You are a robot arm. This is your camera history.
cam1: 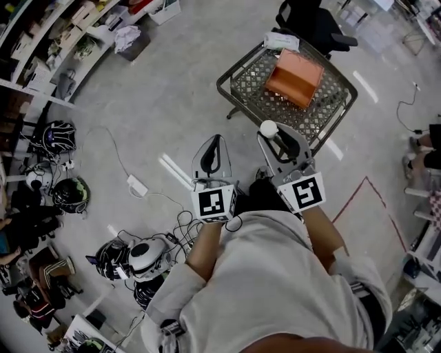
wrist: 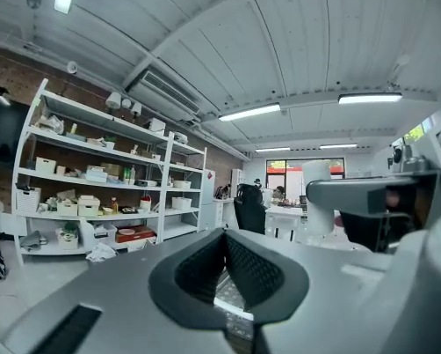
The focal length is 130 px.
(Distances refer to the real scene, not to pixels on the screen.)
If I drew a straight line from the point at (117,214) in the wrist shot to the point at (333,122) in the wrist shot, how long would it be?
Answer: 15.9 feet
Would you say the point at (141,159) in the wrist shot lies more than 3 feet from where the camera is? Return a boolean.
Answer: true
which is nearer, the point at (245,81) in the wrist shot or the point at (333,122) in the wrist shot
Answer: the point at (245,81) in the wrist shot
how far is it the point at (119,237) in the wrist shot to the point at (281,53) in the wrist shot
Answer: 11.1 feet
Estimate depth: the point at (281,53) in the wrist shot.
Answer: 4.0 feet
